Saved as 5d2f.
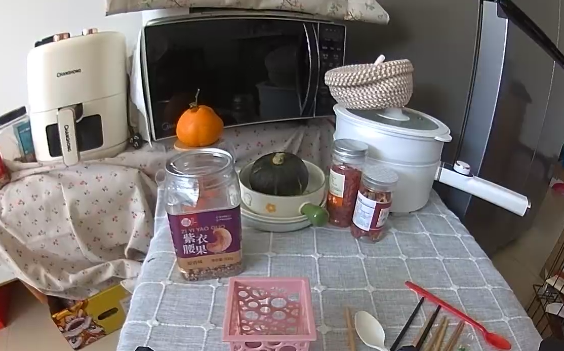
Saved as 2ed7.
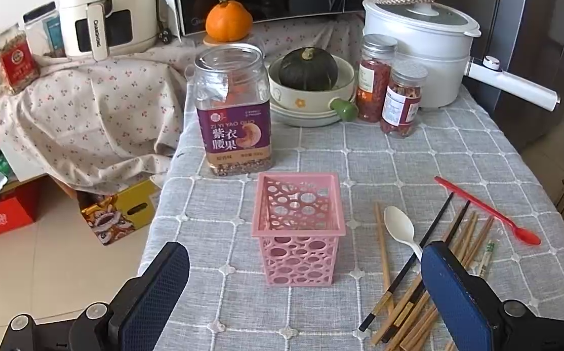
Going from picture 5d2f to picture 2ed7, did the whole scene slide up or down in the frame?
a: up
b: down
a: up
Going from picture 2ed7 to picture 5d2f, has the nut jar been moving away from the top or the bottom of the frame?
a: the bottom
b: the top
b: the top
